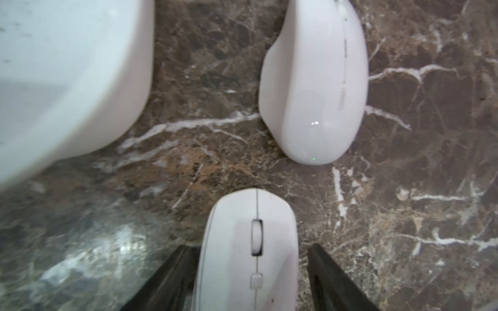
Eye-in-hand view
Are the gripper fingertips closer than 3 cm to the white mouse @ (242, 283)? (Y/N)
Y
